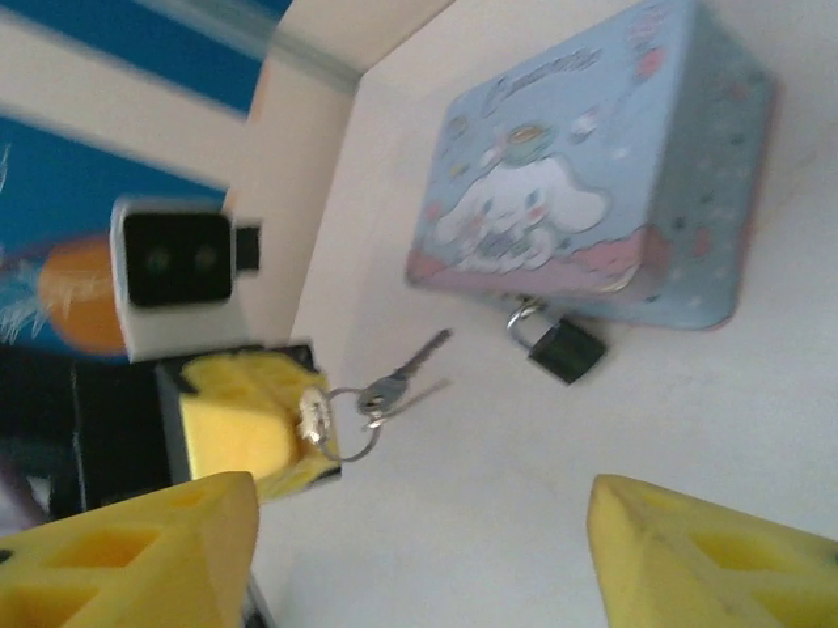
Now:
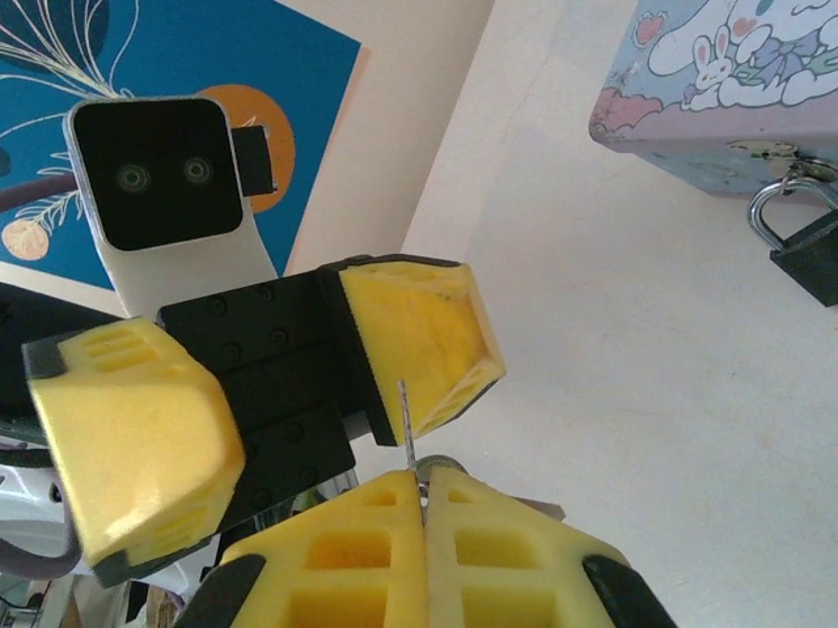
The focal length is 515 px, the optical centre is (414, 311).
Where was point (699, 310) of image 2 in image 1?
[504, 396]
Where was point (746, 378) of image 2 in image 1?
[537, 441]
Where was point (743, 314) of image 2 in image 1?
[529, 395]
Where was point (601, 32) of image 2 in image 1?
[419, 185]
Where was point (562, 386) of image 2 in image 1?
[425, 470]
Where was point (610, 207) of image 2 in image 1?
[441, 321]
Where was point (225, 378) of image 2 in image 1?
hidden
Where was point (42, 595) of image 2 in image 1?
out of view
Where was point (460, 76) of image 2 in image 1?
[319, 209]
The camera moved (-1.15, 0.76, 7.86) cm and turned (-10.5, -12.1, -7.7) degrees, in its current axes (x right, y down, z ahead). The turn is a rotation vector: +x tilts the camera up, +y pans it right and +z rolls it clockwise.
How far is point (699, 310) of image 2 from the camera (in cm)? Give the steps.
In image 1: (504, 396)
Lens distortion: small
Corrected for the turn = (504, 396) rotated by (10.5, 12.1, 7.7) degrees = (613, 322)
Disparity in x = 613 - 699 = -86 px
Pixels from centre = 613 - 414 = 199 px
Depth = (focal length * move right - pixels from centre * move ahead) / disparity = (515 * (-1.15) - 199 * 7.86) / (-86) = (-592.25 - 1564.14) / (-86) = -2156.39 / (-86) = 25.1 cm
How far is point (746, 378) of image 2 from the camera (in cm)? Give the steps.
In image 1: (537, 441)
Lens distortion: small
Corrected for the turn = (537, 441) rotated by (10.5, 12.1, 7.7) degrees = (640, 373)
Disparity in x = 640 - 746 = -106 px
Pixels from centre = 640 - 414 = 226 px
Depth = (focal length * move right - pixels from centre * move ahead) / disparity = (515 * (-1.15) - 226 * 7.86) / (-106) = (-592.25 - 1776.36) / (-106) = -2368.61 / (-106) = 22.3 cm
